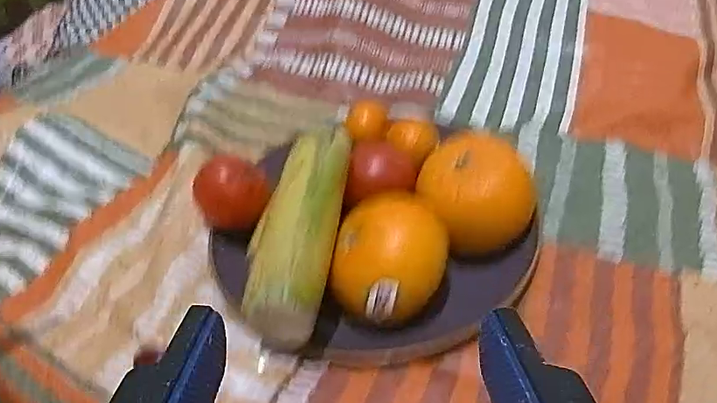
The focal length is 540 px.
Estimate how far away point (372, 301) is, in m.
0.244
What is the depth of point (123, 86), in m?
0.480
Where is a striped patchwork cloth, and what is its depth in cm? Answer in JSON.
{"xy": [702, 286], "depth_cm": 26.0}
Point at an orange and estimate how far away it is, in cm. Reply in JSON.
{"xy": [474, 179], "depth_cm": 27.3}
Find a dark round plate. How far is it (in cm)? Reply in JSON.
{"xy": [474, 286], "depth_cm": 27.2}
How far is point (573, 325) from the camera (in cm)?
25.2
